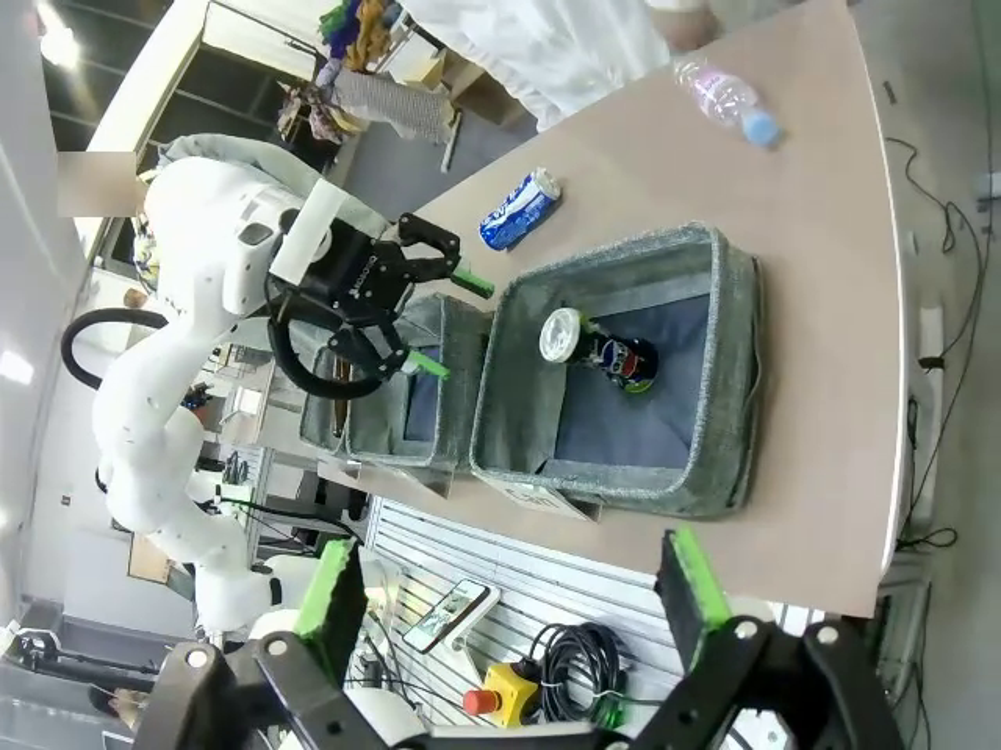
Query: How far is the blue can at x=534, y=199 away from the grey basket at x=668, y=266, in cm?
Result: Approximately 27.8 centimetres.
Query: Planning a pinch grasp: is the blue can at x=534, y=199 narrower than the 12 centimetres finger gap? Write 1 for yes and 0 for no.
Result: 1
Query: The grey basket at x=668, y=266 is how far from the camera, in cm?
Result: Approximately 50.4 centimetres.
